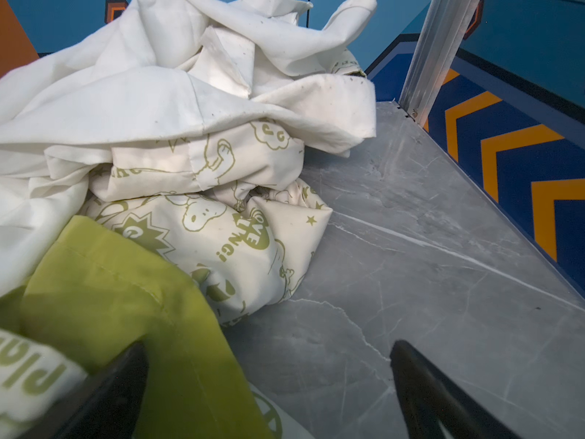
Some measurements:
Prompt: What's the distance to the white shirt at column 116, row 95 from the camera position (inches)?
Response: The depth is 5.0 in.

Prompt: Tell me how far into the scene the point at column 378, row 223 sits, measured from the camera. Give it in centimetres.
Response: 24.6 cm.

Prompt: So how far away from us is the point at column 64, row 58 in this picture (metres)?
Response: It's 0.154 m away.

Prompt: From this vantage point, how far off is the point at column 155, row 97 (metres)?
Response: Approximately 0.130 m.

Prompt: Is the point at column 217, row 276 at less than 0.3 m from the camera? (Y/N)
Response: Y

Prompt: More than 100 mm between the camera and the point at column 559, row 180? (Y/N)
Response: Y

